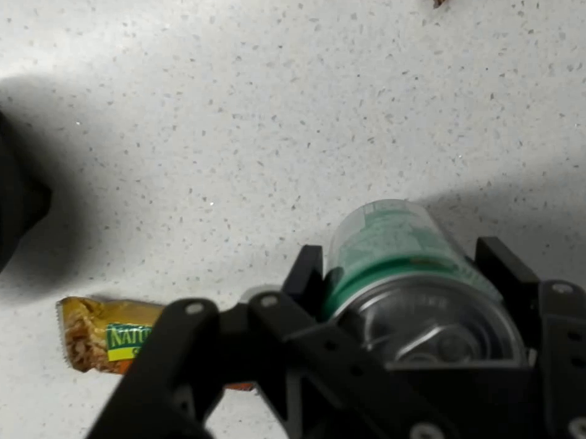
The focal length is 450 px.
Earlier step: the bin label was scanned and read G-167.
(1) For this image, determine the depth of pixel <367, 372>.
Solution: about 0.09 m
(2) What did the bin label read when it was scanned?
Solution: G-167
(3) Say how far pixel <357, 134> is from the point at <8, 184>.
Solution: about 0.17 m
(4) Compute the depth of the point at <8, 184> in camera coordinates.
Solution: about 0.22 m
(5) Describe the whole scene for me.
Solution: A camera looks down on a pale, speckled surface, with a black gripper in the foreground around a green and silver can. A snack bar in a golden-brown wrapper lies at the lower left, partly hidden by the gripper. A dark object and its shadow are at the left edge, and a small brown bit is at the top.
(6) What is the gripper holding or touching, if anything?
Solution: It appears to be holding a green and silver drink can between its black fingers.
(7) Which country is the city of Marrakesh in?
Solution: Marrakesh is in Morocco.
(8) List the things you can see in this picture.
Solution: A drink can, a snack bar in a wrapper, a black gripper, a dark object at the left edge and a small brown bit at the top, all over a speckled pale surface.
